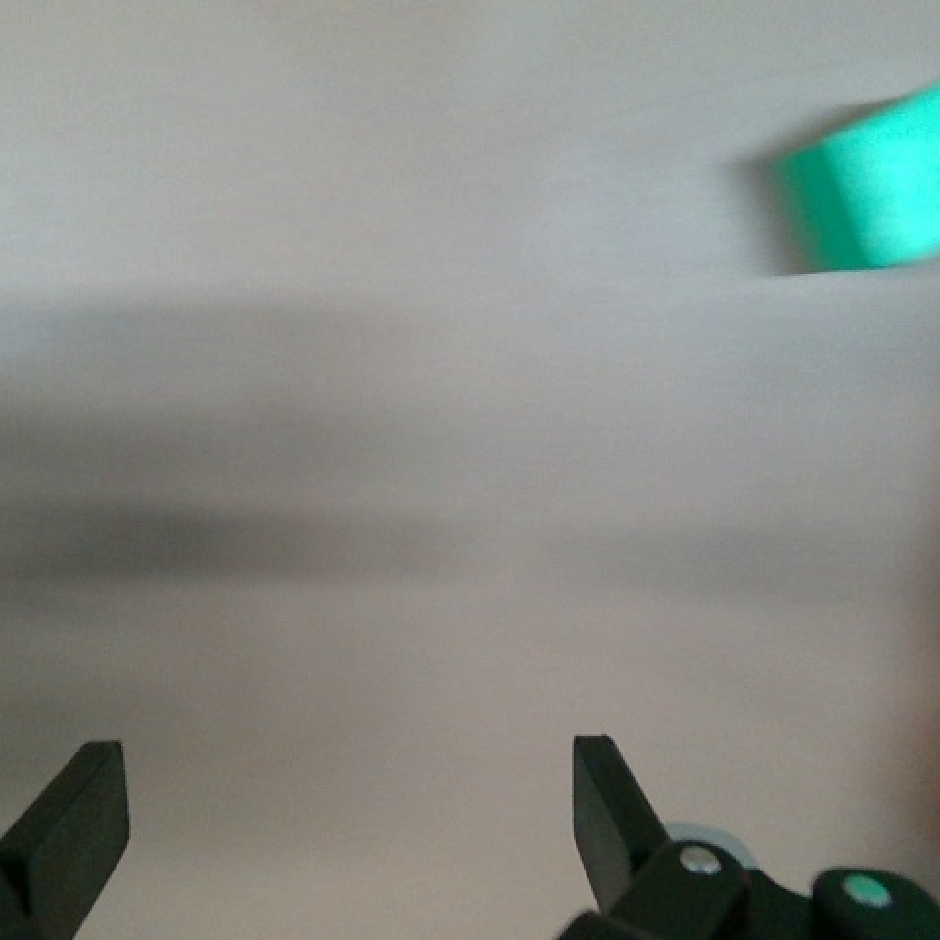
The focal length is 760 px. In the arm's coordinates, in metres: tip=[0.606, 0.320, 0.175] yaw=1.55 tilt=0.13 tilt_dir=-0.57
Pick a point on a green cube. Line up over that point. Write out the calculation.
Green cube: at (919, 177)
Where the gripper would land: (400, 515)
Gap right in the picture ≈ 0.178 m
Gap up in the picture ≈ 0.133 m
Picture right, in the arm's axes = (cos(yaw), sin(yaw)) = (cos(1.55), sin(1.55)) = (0.021, 1.000)
Picture up, in the arm's axes = (-sin(yaw), cos(yaw)) = (-1.000, 0.021)
Move = gap right × picture right + gap up × picture up = 0.178 × (0.021, 1.000) + 0.133 × (-1.000, 0.021) = (-0.129, 0.181) m
Goal = tip + move = (0.606, 0.320) + (-0.129, 0.181) = (0.477, 0.501) m
Distance to move = √((-0.129)² + 0.181²) = 0.222 m
Already lined up (within 0.02 m)? 0.222 ≥ 0.02, so no
